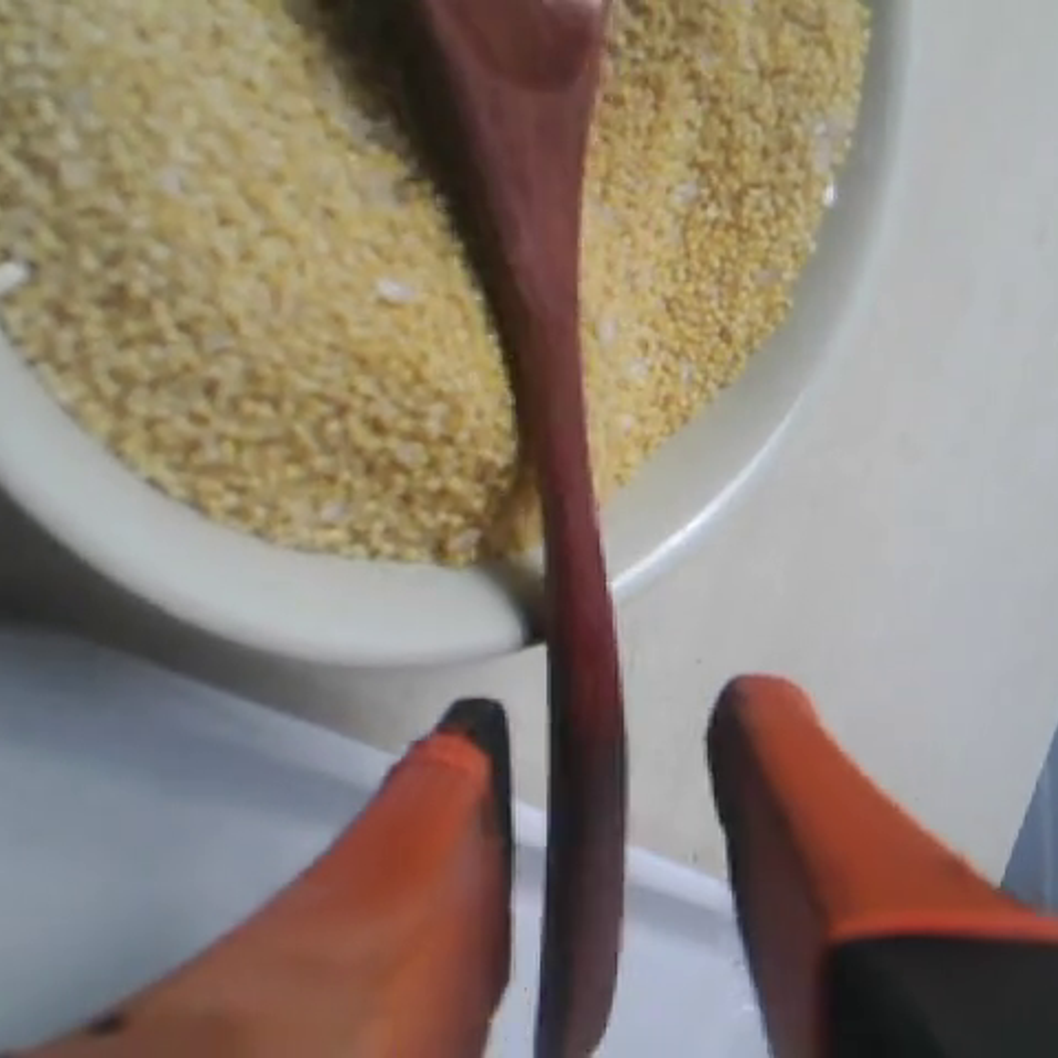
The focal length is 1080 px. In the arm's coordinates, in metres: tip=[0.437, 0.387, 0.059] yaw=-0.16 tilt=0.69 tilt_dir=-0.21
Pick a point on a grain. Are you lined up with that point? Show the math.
Grain: at (208, 241)
Going straight down, the gripper lands at: (595, 767)
Offset right in the picture: about -0.031 m
Offset up in the picture: about 0.059 m
Picture right, in the arm's axes = (cos(yaw), sin(yaw)) = (cos(-0.16), sin(-0.16)) = (0.987, -0.159)
Picture up, in the arm's axes = (-sin(yaw), cos(yaw)) = (0.159, 0.987)
Move = offset right * picture right + offset up * picture up = -0.031 * (0.987, -0.159) + 0.059 * (0.159, 0.987) = (-0.021, 0.063) m
Target = tip + move = (0.437, 0.387) + (-0.021, 0.063) = (0.416, 0.450) m
Length of the move = sqrt((-0.021)^2 + 0.063^2) = 0.066 m
Lined up (within 0.02 m)? 0.066 >= 0.02, so no
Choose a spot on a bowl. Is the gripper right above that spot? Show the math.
Bowl: at (292, 605)
Going straight down, the gripper lands at: (595, 767)
Offset right in the picture: about -0.028 m
Offset up in the picture: about 0.025 m
Picture right, in the arm's axes = (cos(yaw), sin(yaw)) = (cos(-0.16), sin(-0.16)) = (0.987, -0.159)
Picture up, in the arm's axes = (-sin(yaw), cos(yaw)) = (0.159, 0.987)
Move = offset right * picture right + offset up * picture up = -0.028 * (0.987, -0.159) + 0.025 * (0.159, 0.987) = (-0.024, 0.029) m
Target = tip + move = (0.437, 0.387) + (-0.024, 0.029) = (0.413, 0.416) m
Length of the move = sqrt((-0.024)^2 + 0.029^2) = 0.038 m
Lined up (within 0.02 m)? 0.038 >= 0.02, so no
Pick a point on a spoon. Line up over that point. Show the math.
Spoon: at (512, 60)
Going straight down, the gripper lands at: (595, 767)
Offset right in the picture: about 0.004 m
Offset up in the picture: about 0.074 m
Picture right, in the arm's axes = (cos(yaw), sin(yaw)) = (cos(-0.16), sin(-0.16)) = (0.987, -0.159)
Picture up, in the arm's axes = (-sin(yaw), cos(yaw)) = (0.159, 0.987)
Move = offset right * picture right + offset up * picture up = 0.004 * (0.987, -0.159) + 0.074 * (0.159, 0.987) = (0.016, 0.072) m
Target = tip + move = (0.437, 0.387) + (0.016, 0.072) = (0.453, 0.459) m
Length of the move = sqrt(0.016^2 + 0.072^2) = 0.074 m
Lined up to begin with (within 0.02 m)? 0.074 >= 0.02, so no
